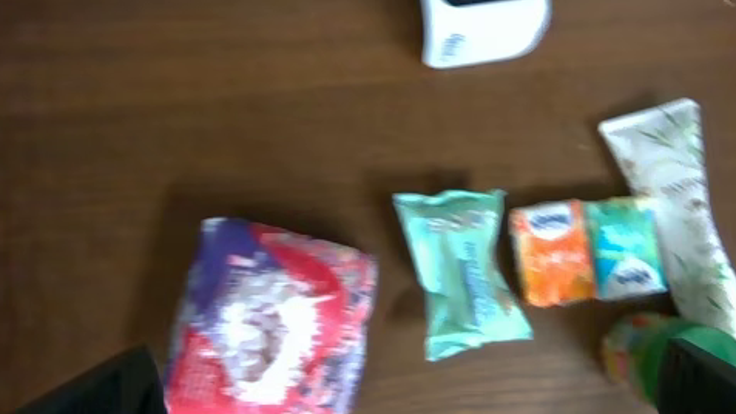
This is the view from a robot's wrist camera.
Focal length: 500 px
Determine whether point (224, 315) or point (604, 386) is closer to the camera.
Point (224, 315) is nearer the lens.

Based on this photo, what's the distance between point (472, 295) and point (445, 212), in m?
About 0.063 meters apart.

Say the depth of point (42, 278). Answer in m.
0.396 meters or so.

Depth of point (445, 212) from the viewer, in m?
0.359 meters from the camera.

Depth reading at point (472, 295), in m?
Roughly 0.356 meters.

